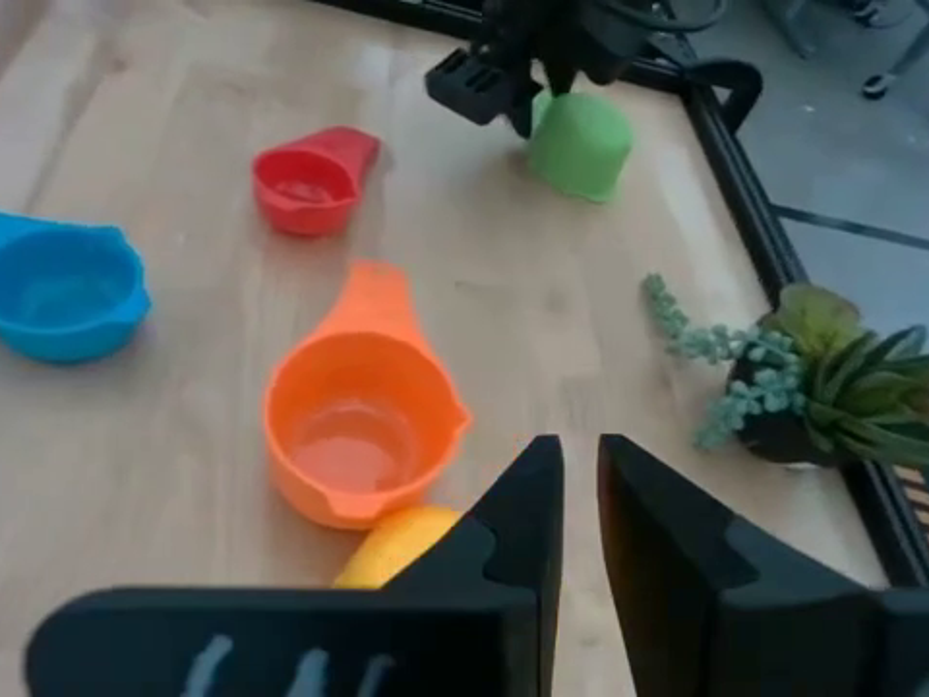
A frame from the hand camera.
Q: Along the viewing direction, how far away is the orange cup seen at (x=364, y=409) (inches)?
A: about 12.3 in
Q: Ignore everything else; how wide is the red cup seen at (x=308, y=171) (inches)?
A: about 2.4 in
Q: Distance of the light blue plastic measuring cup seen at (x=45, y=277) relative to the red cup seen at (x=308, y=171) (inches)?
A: about 5.9 in
